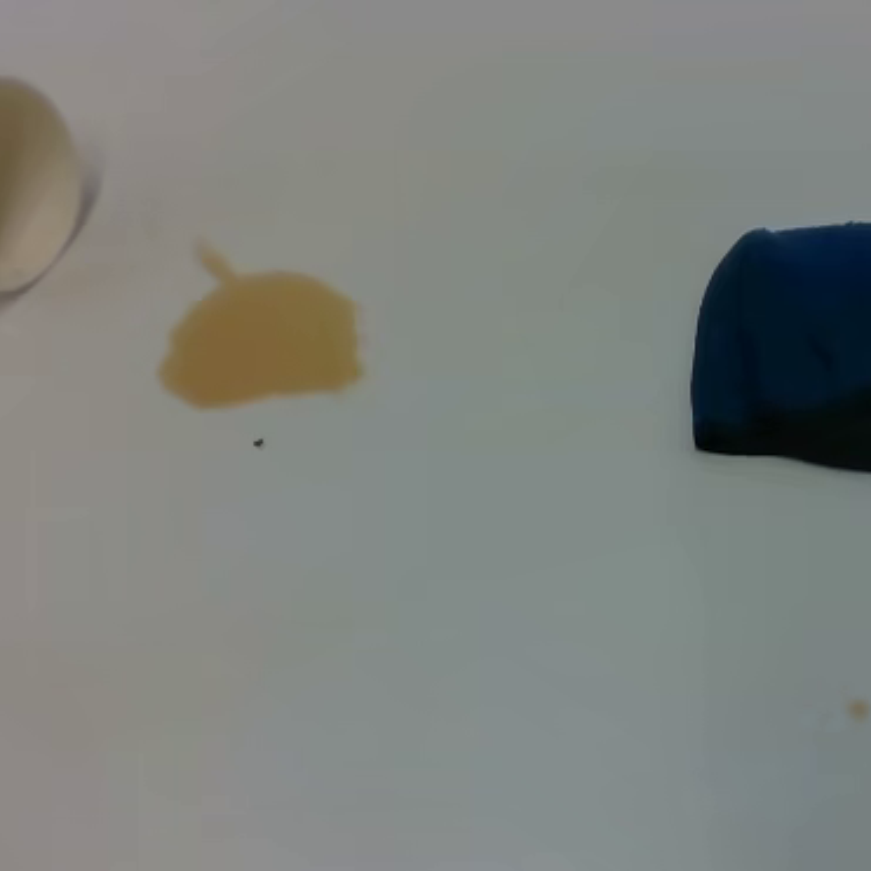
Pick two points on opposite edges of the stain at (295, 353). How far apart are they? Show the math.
Real size: about 8.3 cm
Edge pixels: (185, 320), (360, 373)
Size in the image = sqrt((360 - 185)^2 + (373 - 320)^2) = 183 px
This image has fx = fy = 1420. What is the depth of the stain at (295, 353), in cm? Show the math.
Depth = focal length * real size / size in the image = 1420 * 8.3 / 183 = 64.4 cm
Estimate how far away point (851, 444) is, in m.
0.574
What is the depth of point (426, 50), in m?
0.710
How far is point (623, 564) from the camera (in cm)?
55.1
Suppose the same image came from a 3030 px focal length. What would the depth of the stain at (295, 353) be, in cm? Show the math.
Depth = focal length * real size / size in the image = 3030 * 8.3 / 183 = 137.4 cm
